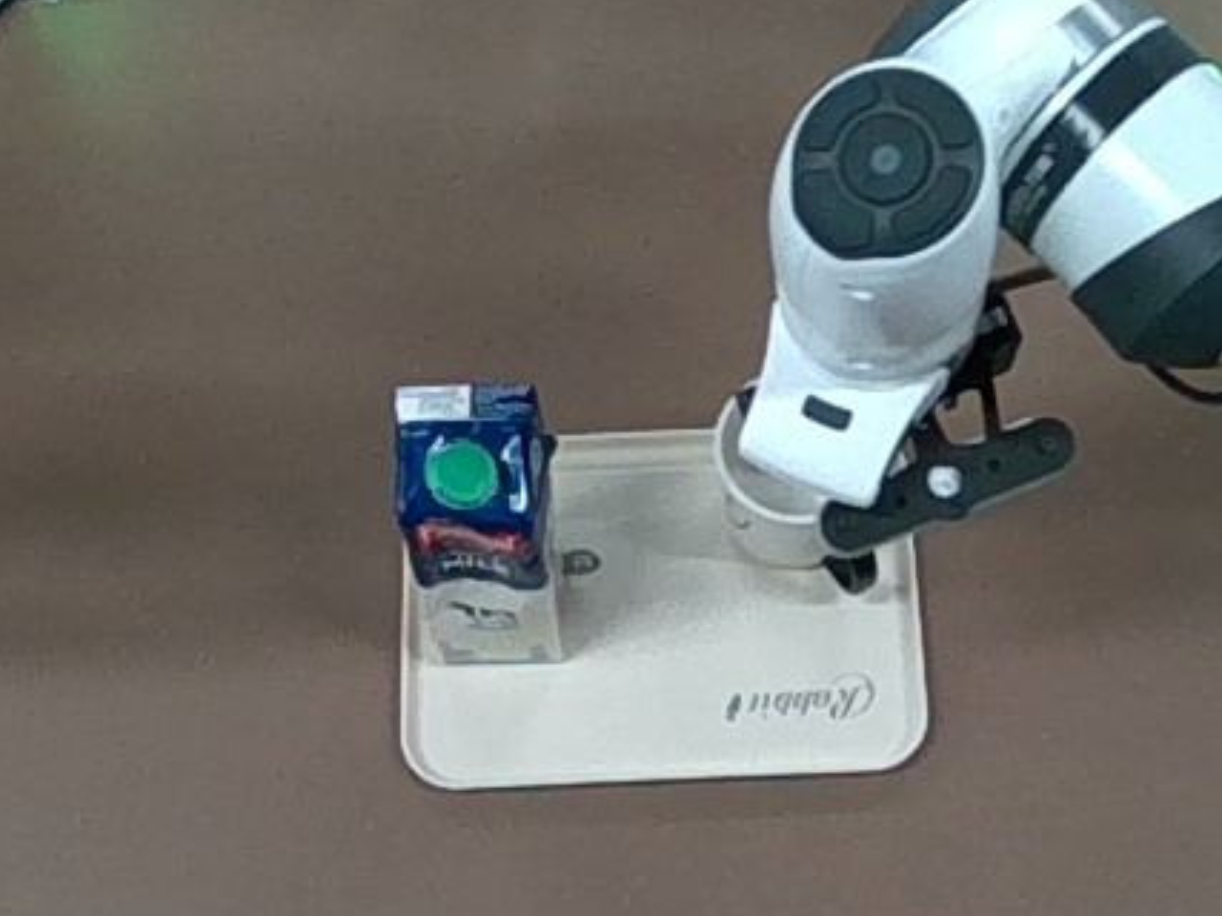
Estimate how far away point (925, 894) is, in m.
1.064
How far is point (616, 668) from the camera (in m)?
1.131
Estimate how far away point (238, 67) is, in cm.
127.3
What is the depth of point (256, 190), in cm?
123.7
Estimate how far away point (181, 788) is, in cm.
109.8
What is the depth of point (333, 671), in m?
1.121
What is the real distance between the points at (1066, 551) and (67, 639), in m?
0.604
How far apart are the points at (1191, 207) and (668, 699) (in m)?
0.513
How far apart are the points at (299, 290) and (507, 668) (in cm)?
30.0
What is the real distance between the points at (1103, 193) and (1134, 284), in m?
0.035
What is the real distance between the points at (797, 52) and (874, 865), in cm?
54.8
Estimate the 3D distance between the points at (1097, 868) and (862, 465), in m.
0.378
